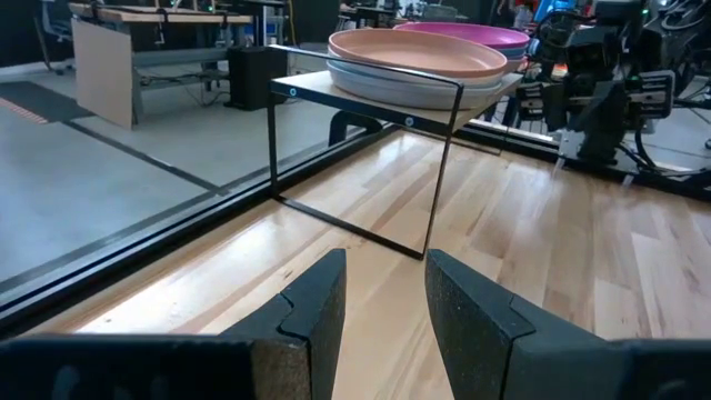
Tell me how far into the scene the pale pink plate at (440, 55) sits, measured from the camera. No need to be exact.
43 cm.

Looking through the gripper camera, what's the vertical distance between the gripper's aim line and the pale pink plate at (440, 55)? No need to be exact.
8 cm up.

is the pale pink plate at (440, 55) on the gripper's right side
Yes.

